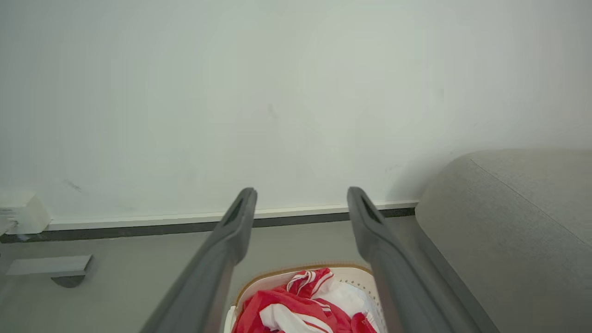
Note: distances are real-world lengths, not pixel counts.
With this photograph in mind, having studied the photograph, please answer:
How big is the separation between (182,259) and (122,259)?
15.6 cm

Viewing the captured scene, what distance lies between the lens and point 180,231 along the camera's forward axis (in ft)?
2.176

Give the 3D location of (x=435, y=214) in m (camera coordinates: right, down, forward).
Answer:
(0.360, 0.098, 0.577)

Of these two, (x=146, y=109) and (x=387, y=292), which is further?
(x=146, y=109)

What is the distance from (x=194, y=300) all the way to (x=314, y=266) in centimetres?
42.5

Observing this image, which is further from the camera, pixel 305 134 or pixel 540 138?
pixel 540 138

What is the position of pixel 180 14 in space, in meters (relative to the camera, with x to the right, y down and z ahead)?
(-0.205, -0.286, 0.385)

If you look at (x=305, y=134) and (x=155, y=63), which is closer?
(x=155, y=63)

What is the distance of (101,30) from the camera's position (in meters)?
0.375

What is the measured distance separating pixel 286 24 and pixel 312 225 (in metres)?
0.560

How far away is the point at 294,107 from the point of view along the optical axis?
520 mm

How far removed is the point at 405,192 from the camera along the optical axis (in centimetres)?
75.9

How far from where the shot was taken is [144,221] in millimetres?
613

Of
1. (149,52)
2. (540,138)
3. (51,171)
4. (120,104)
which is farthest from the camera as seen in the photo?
(540,138)

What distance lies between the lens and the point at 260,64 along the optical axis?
17.97 inches

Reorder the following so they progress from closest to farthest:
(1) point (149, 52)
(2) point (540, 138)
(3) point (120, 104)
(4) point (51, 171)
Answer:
(1) point (149, 52)
(3) point (120, 104)
(4) point (51, 171)
(2) point (540, 138)

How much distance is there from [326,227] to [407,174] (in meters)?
0.310

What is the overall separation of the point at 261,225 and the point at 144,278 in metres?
0.329

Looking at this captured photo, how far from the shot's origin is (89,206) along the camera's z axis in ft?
1.862

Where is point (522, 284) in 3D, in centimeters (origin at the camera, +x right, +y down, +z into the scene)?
(40.0, 19.2, 37.7)

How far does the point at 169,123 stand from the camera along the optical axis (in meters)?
0.490

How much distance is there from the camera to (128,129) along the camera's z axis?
0.480 meters

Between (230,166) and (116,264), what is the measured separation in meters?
0.393
